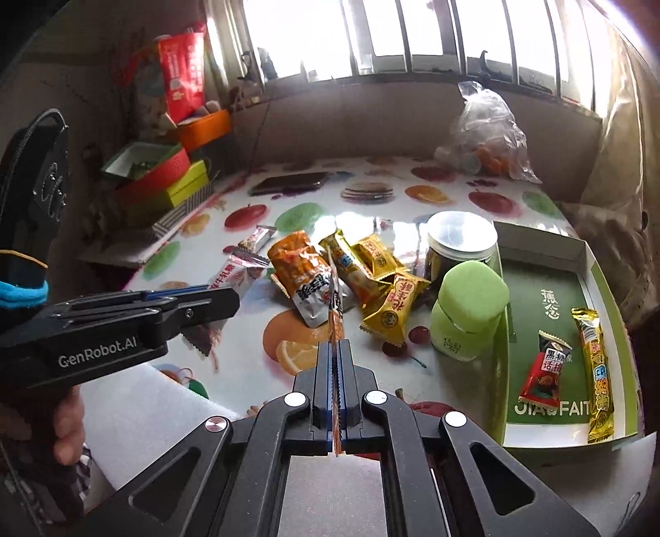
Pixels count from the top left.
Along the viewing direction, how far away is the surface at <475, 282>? 15.7 cm.
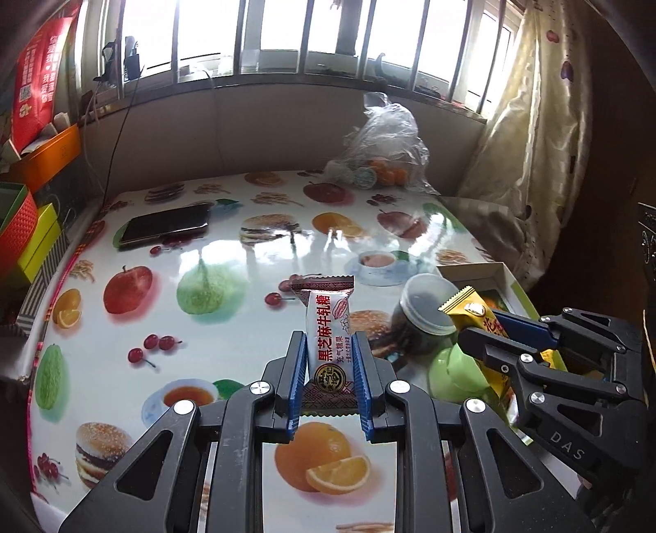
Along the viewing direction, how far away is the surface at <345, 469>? 16.7 cm.
